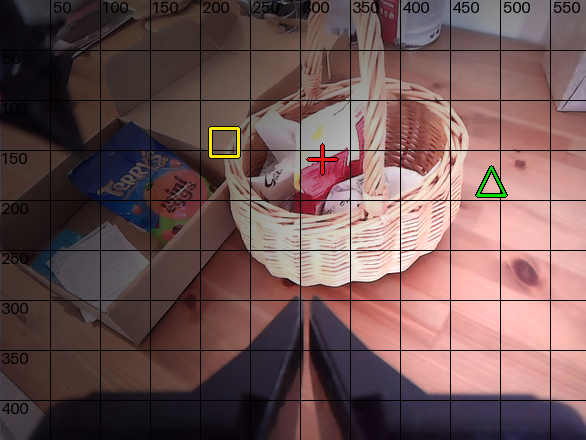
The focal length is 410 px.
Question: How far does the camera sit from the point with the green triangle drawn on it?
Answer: 47.8 cm

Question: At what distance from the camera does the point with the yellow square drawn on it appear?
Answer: 46.8 cm

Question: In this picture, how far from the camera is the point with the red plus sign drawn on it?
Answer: 34.2 cm

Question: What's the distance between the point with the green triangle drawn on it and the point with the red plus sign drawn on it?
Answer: 24.2 cm

